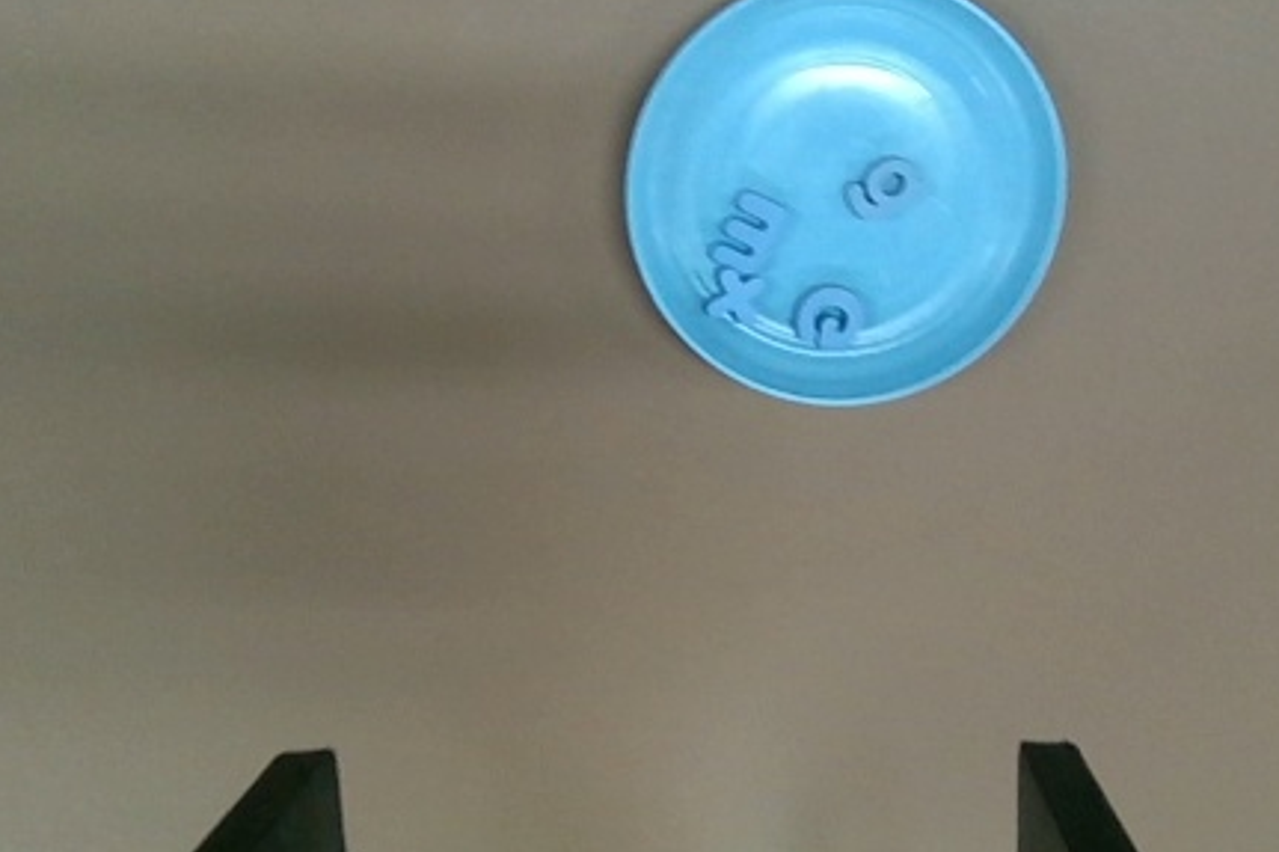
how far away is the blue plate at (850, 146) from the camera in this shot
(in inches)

approx. 20.6 inches

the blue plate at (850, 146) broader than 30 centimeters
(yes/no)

no

